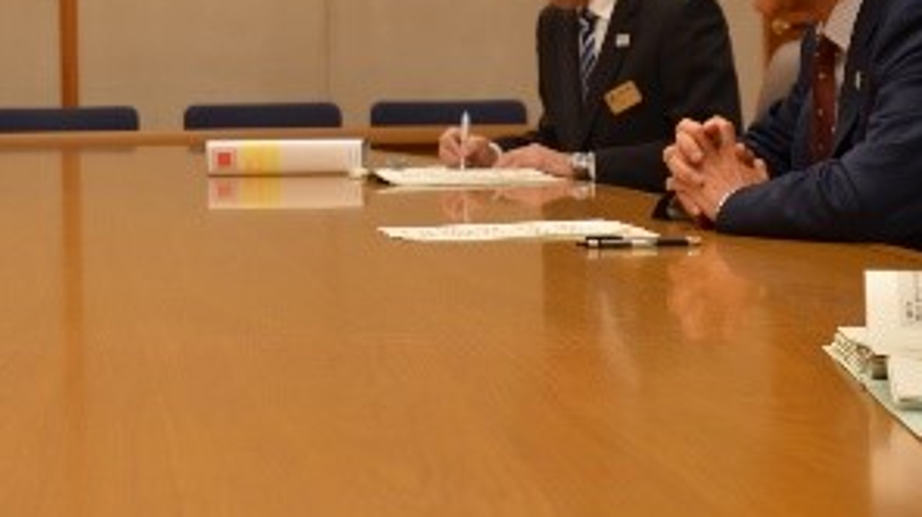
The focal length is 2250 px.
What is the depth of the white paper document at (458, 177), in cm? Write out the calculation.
Edge pixels: (372, 177), (563, 178)
Actual size ≈ 38.5 cm
Size in pixels = √((563 - 372)² + (178 - 177)²) = 191 px
Depth = focal length · actual size / size in pixels = 2250 · 38.5 / 191 = 453.5 cm
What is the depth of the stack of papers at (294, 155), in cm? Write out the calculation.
Edge pixels: (204, 155), (365, 156)
Actual size ≈ 34.8 cm
Size in pixels = √((365 - 204)² + (156 - 155)²) = 161 px
Depth = focal length · actual size / size in pixels = 2250 · 34.8 / 161 = 486.3 cm
